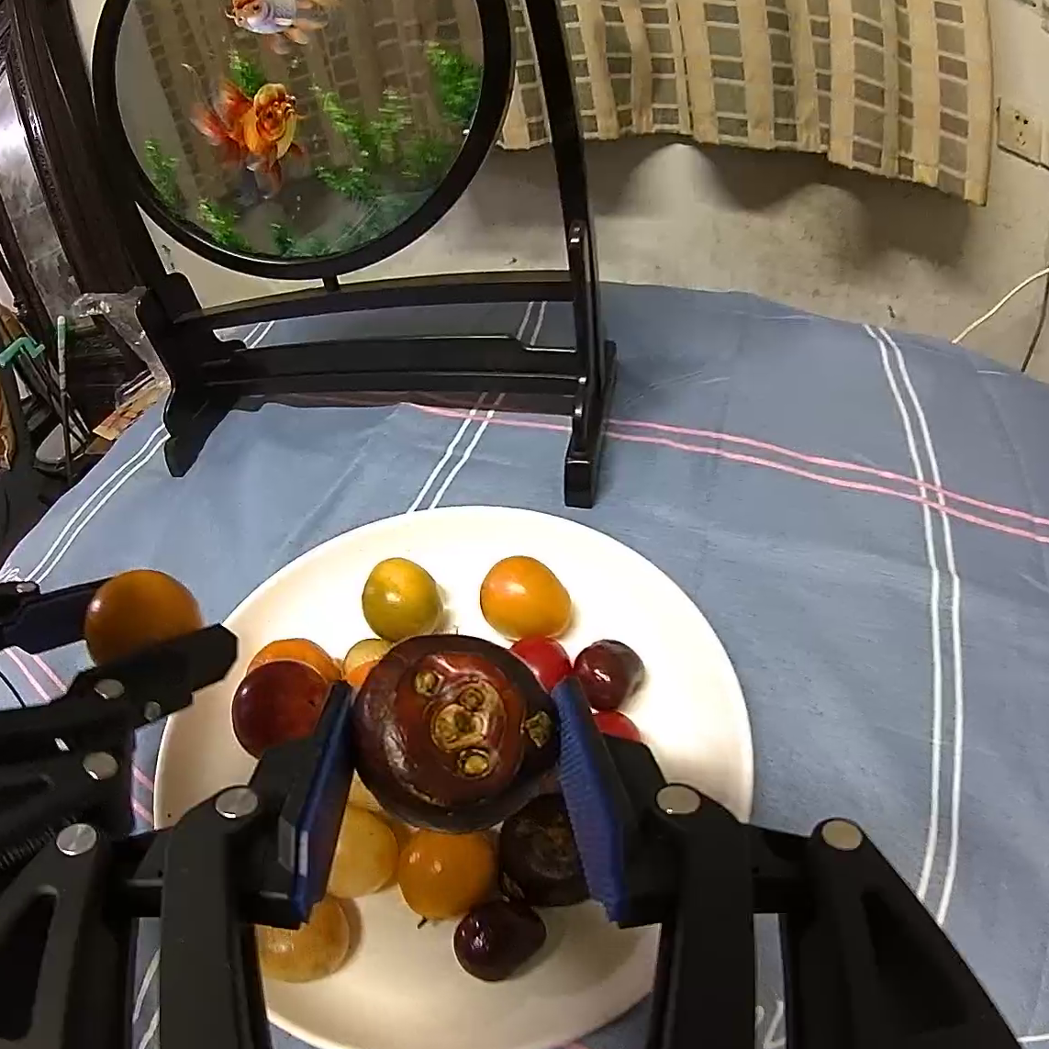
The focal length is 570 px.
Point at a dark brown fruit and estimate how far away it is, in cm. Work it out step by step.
Pixel: (454, 720)
Opposite edges: (356, 740), (556, 725)
Size in pixels = sqrt((556 - 356)^2 + (740 - 725)^2) = 201 px
Physical size: about 3.9 cm
Distance from the camera = focal length * physical size / size in pixels = 570 * 3.9 / 201 = 11.1 cm
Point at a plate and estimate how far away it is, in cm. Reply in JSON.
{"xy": [398, 1006], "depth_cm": 16.1}
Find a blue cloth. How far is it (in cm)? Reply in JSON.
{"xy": [898, 530], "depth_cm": 24.0}
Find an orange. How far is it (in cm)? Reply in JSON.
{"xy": [143, 608], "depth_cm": 13.9}
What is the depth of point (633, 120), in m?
0.62
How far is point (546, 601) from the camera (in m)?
0.24
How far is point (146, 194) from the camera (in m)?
0.31
